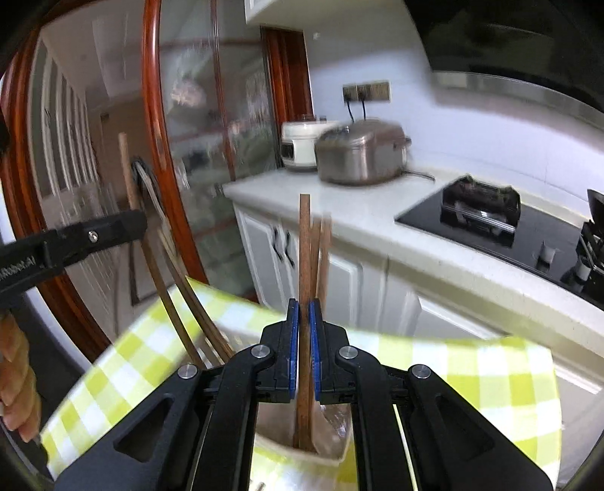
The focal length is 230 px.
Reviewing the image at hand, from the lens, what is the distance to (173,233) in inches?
39.98

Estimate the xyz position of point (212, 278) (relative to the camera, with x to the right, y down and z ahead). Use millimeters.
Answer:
(-519, 162, 1255)

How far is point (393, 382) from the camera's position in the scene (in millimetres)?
72

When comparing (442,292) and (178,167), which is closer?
(442,292)

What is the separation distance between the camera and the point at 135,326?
390mm

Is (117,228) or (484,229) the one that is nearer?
(117,228)

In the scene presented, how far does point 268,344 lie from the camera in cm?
8.7

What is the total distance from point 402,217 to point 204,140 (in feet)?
3.168

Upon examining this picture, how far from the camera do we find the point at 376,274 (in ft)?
1.665

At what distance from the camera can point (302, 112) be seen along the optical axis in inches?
45.13

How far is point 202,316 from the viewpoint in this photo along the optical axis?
188mm

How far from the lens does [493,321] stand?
0.300 meters

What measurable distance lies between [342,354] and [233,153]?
3.997ft

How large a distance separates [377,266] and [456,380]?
0.994ft

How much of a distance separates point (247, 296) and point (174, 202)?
0.765 meters

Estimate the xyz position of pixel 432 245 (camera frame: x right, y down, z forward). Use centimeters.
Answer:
(23.3, -0.9, 37.8)

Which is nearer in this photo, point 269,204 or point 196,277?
point 269,204
